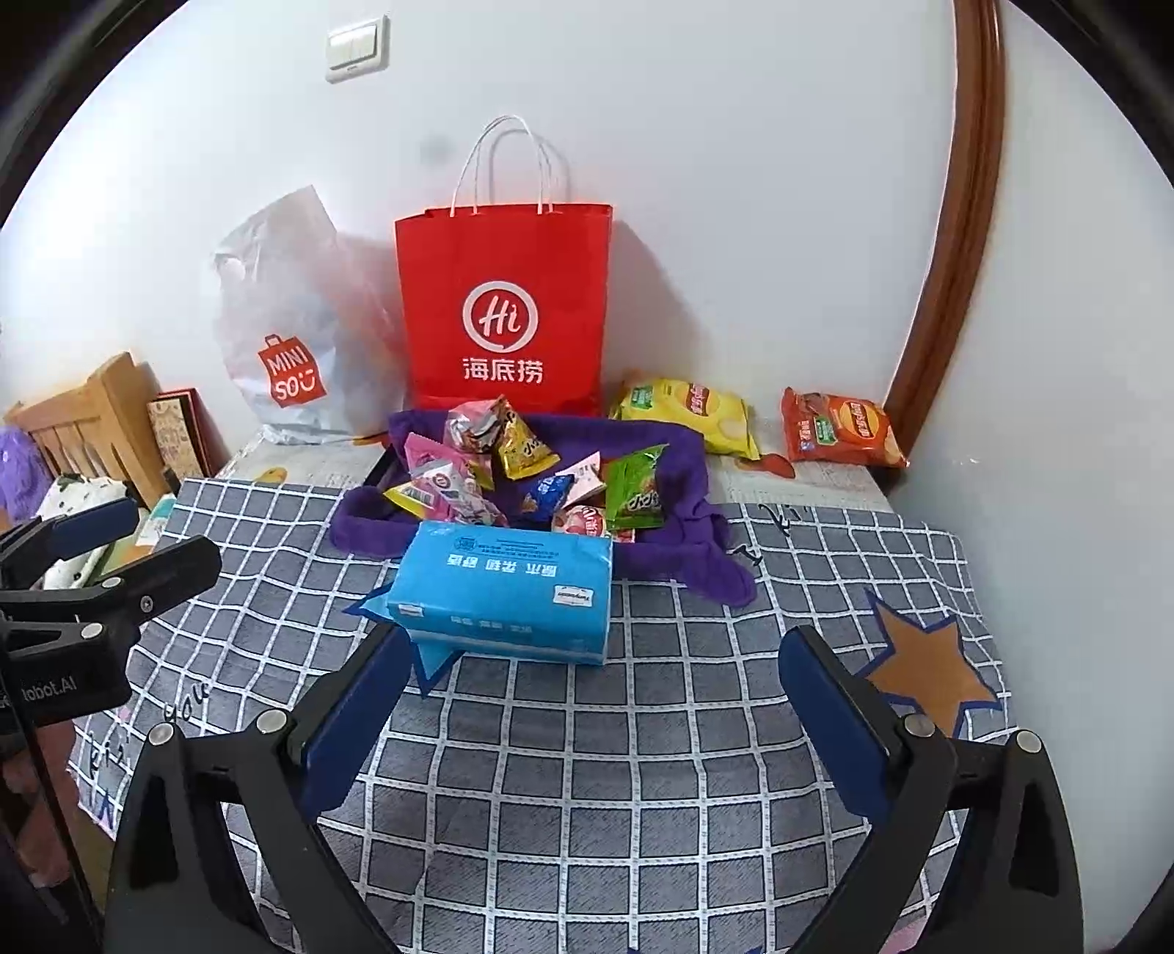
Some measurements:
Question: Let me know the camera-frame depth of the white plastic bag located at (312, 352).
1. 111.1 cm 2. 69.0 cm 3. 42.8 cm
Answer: 3. 42.8 cm

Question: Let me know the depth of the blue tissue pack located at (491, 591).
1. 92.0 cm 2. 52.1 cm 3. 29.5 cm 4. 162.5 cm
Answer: 3. 29.5 cm

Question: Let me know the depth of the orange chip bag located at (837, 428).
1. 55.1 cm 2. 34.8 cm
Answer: 1. 55.1 cm

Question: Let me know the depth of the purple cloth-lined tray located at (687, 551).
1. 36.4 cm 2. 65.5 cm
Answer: 1. 36.4 cm

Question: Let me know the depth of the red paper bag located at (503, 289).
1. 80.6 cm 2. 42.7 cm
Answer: 2. 42.7 cm

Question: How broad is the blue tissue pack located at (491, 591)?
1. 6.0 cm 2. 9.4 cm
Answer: 2. 9.4 cm

